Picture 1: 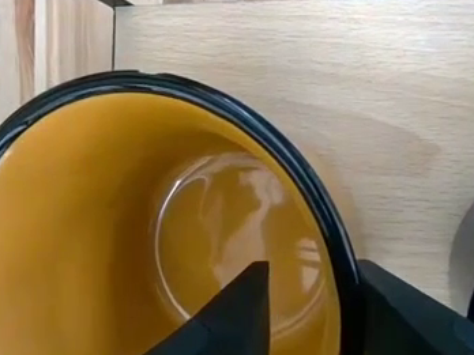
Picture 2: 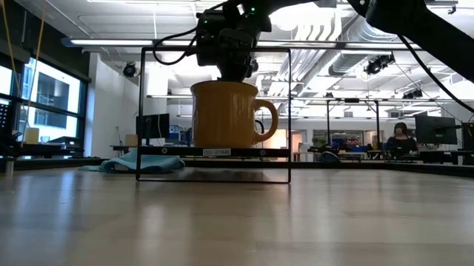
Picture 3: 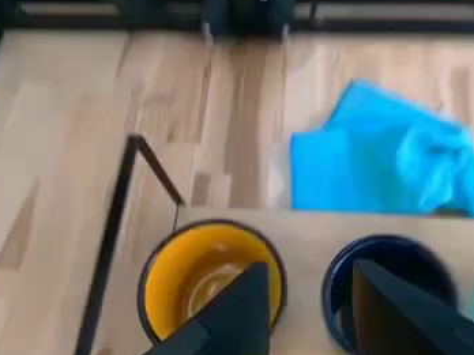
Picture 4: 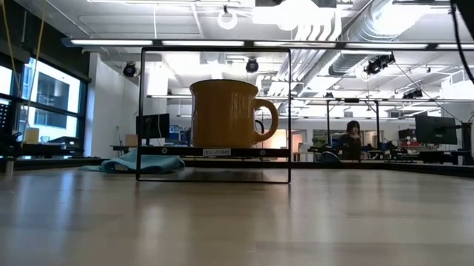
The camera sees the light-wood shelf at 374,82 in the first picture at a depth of 6.7 inches.
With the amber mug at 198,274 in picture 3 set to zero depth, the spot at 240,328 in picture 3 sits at -12.2 inches.
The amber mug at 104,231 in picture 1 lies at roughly 5.8 inches from the camera.
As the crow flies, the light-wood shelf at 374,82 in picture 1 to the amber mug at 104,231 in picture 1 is 4.5 inches.
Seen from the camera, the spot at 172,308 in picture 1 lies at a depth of 6.3 inches.
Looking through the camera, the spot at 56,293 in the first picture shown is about 5.3 inches away.
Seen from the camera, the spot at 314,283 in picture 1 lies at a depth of 5.7 inches.
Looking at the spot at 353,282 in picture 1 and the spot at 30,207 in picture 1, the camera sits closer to the spot at 353,282 in picture 1.
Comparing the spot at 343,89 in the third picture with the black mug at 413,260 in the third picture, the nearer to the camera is the black mug at 413,260 in the third picture.
